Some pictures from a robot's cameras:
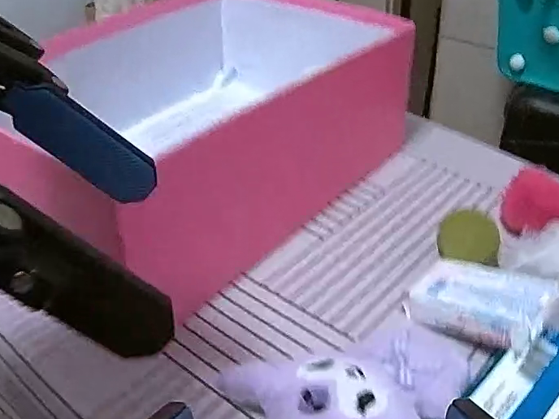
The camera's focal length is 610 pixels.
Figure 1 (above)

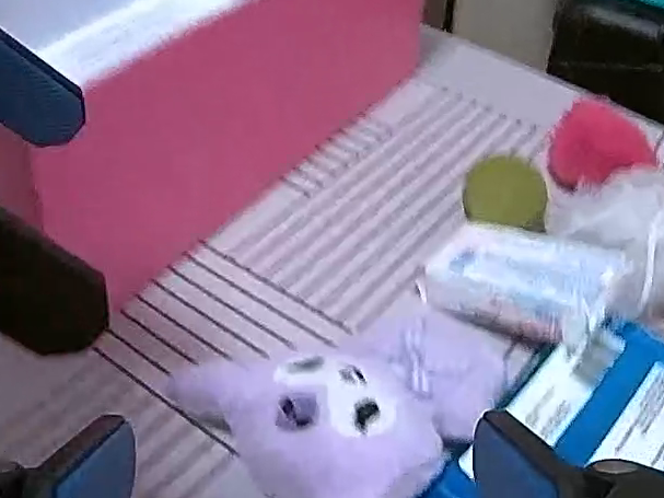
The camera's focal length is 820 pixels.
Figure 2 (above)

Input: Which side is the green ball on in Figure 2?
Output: Right
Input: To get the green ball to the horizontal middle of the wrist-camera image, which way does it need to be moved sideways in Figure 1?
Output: Left
